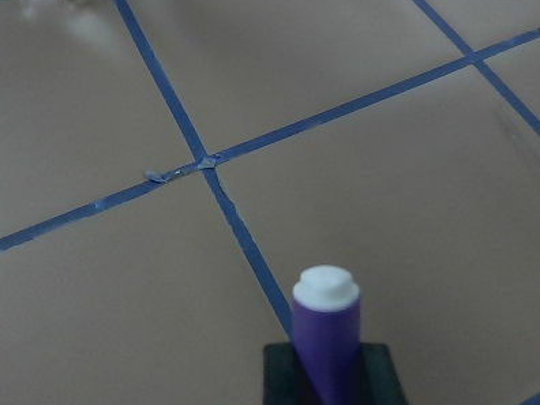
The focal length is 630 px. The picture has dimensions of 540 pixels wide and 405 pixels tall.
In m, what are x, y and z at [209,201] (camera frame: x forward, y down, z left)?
(0.439, -0.001, 0.042)

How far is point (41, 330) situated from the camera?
1.275ft

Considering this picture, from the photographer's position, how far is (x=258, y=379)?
37.5 centimetres

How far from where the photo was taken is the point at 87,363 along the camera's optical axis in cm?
37.9

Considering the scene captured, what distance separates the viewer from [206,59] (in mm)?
510

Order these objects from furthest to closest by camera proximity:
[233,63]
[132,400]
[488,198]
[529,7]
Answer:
1. [529,7]
2. [233,63]
3. [488,198]
4. [132,400]

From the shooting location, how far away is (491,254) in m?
0.42

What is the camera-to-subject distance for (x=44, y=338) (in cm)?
38.6

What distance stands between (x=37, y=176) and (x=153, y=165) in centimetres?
8.1

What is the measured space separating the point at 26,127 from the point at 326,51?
0.798 feet

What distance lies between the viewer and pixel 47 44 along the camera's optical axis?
1.691 ft

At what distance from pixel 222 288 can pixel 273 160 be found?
0.10m

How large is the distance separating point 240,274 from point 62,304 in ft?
0.37

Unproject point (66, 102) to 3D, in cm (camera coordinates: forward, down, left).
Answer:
(48.3, -7.7, 15.7)

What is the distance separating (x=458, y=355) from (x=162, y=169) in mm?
231

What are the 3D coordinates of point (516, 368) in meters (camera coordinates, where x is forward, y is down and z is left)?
(0.380, 0.098, -0.145)

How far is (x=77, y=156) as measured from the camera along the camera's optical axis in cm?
45.7

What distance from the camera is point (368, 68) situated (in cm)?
50.8

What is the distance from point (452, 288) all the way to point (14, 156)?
317mm

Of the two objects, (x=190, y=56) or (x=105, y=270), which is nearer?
(x=105, y=270)

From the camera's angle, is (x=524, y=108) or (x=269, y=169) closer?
(x=269, y=169)

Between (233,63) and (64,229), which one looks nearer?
(64,229)

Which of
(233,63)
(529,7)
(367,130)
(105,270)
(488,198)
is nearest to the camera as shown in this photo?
(105,270)
